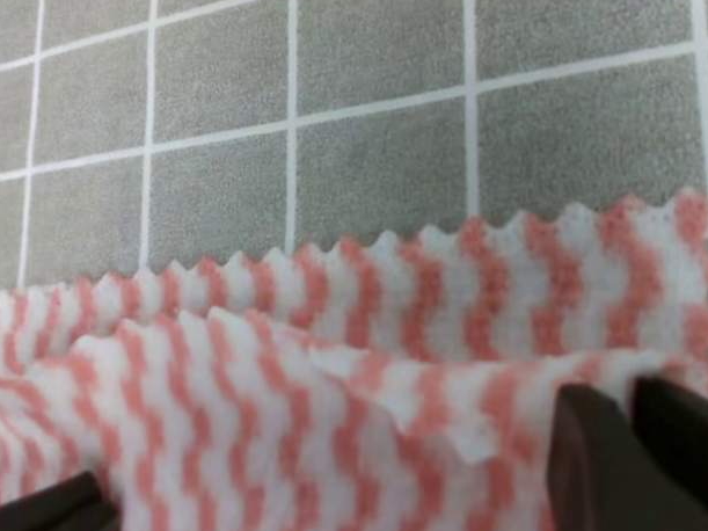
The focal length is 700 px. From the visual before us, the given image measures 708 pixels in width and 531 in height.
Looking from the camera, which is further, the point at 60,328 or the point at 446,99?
the point at 60,328

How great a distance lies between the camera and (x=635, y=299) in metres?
0.14

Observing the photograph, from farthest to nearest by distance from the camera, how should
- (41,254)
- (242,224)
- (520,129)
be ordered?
(41,254) > (242,224) > (520,129)

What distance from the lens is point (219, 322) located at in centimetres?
17.1

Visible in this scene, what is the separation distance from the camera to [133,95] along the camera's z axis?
0.21m

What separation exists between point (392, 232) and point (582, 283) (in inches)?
1.76

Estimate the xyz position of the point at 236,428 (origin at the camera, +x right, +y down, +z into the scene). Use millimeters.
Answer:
(-28, 38, 165)

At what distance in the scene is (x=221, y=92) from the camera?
0.653ft

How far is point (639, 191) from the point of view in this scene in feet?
0.49

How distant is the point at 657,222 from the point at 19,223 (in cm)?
18.5

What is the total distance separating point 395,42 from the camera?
0.587 ft

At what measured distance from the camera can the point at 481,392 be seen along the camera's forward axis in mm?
138

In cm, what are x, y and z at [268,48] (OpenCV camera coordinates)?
(-2.3, -5.9, 19.5)

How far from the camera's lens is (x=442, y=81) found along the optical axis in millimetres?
172

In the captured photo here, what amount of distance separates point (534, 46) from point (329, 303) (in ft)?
0.25

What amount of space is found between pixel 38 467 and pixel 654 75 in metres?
0.18

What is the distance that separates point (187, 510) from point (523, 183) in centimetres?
10.9

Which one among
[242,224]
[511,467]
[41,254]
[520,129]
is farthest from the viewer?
[41,254]

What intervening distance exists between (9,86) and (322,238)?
0.435 feet

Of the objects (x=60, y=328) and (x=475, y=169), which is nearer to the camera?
(x=475, y=169)

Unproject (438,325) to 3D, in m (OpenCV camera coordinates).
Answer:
(0.019, 0.014, 0.160)

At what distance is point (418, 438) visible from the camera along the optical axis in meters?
0.15

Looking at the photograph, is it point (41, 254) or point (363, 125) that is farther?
point (41, 254)
